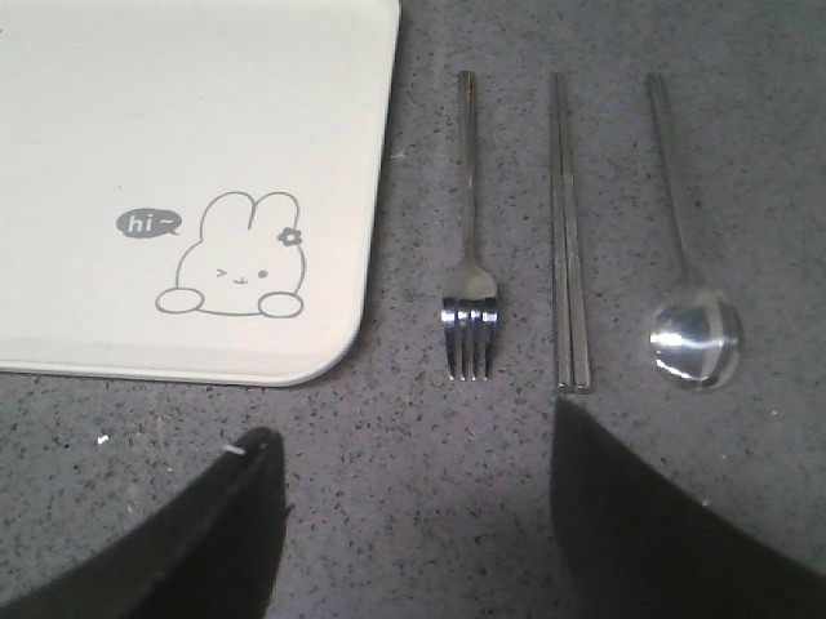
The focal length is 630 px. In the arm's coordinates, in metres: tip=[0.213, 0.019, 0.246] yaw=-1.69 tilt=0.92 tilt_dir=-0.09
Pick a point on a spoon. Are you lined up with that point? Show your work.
Spoon: at (695, 338)
Where the gripper would land if it went straight down: (440, 582)
Offset right in the picture ≈ 0.112 m
Offset up in the picture ≈ 0.094 m
Picture right, in the arm's axes = (cos(yaw), sin(yaw)) = (cos(-1.69), sin(-1.69)) = (-0.119, -0.993)
Picture up, in the arm's axes = (-sin(yaw), cos(yaw)) = (0.993, -0.119)
Move = offset right × picture right + offset up × picture up = 0.112 × (-0.119, -0.993) + 0.094 × (0.993, -0.119) = (0.080, -0.122) m
New position = tip + move = (0.213, 0.019) + (0.080, -0.122) = (0.293, -0.103) m
Length of the move = √(0.080² + (-0.122)²) = 0.146 m
Lined up (within 0.02 m)? 0.146 ≥ 0.02, so no
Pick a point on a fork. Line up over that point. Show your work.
Fork: at (469, 290)
Where the gripper would land if it went straight down: (440, 582)
Offset right in the picture ≈ 0.017 m
Offset up in the picture ≈ 0.120 m
Picture right, in the arm's axes = (cos(yaw), sin(yaw)) = (cos(-1.69), sin(-1.69)) = (-0.119, -0.993)
Picture up, in the arm's axes = (-sin(yaw), cos(yaw)) = (0.993, -0.119)
Move = offset right × picture right + offset up × picture up = 0.017 × (-0.119, -0.993) + 0.120 × (0.993, -0.119) = (0.117, -0.031) m
New position = tip + move = (0.213, 0.019) + (0.117, -0.031) = (0.330, -0.012) m
Length of the move = √(0.117² + (-0.031)²) = 0.121 m
Already lined up (within 0.02 m)? 0.121 ≥ 0.02, so no
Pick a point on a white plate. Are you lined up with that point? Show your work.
White plate: at (190, 145)
Where the gripper would land if it went straight down: (440, 582)
Offset right in the picture ≈ -0.126 m
Offset up in the picture ≈ 0.214 m
Picture right, in the arm's axes = (cos(yaw), sin(yaw)) = (cos(-1.69), sin(-1.69)) = (-0.119, -0.993)
Picture up, in the arm's axes = (-sin(yaw), cos(yaw)) = (0.993, -0.119)
Move = offset right × picture right + offset up × picture up = -0.126 × (-0.119, -0.993) + 0.214 × (0.993, -0.119) = (0.227, 0.100) m
New position = tip + move = (0.213, 0.019) + (0.227, 0.100) = (0.440, 0.119) m
Length of the move = √(0.227² + 0.100²) = 0.248 m
Lined up (within 0.02 m)? 0.248 ≥ 0.02, so no
